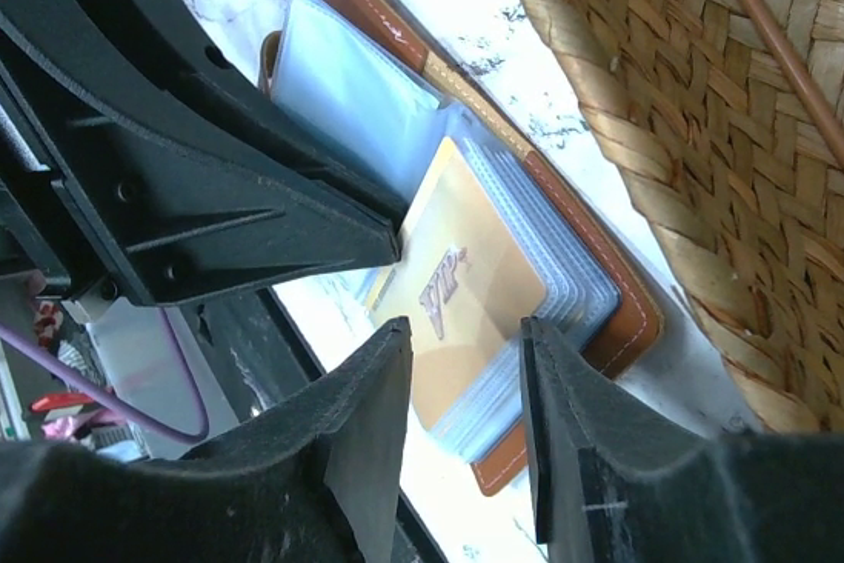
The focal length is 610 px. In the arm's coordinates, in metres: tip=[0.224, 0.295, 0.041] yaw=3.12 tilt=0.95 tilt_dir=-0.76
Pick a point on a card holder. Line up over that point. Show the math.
Card holder: at (632, 329)
Where the gripper would land: (505, 317)
Error right in the image ≈ 0.033 m
Error up in the image ≈ 0.004 m
Image right, in the arm's axes = (cos(yaw), sin(yaw)) = (cos(3.12), sin(3.12)) = (-1.000, 0.022)
Image up, in the arm's axes = (-sin(yaw), cos(yaw)) = (-0.022, -1.000)
Move = error right × image right + error up × image up = 0.033 × (-1.000, 0.022) + 0.004 × (-0.022, -1.000) = (-0.033, -0.003) m
Target = tip + move = (0.224, 0.295) + (-0.033, -0.003) = (0.191, 0.292) m
Distance to move = √((-0.033)² + (-0.003)²) = 0.033 m
Lined up already (within 0.02 m)? 0.033 ≥ 0.02, so no
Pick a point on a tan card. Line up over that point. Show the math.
Tan card: at (465, 283)
Where the gripper would land: (505, 317)
Error right in the image ≈ -0.017 m
Error up in the image ≈ 0.006 m
Image right, in the arm's axes = (cos(yaw), sin(yaw)) = (cos(3.12), sin(3.12)) = (-1.000, 0.022)
Image up, in the arm's axes = (-sin(yaw), cos(yaw)) = (-0.022, -1.000)
Move = error right × image right + error up × image up = -0.017 × (-1.000, 0.022) + 0.006 × (-0.022, -1.000) = (0.017, -0.006) m
Target = tip + move = (0.224, 0.295) + (0.017, -0.006) = (0.241, 0.289) m
Distance to move = √(0.017² + (-0.006)²) = 0.018 m
Lined up already (within 0.02 m)? 0.018 < 0.02, so yes
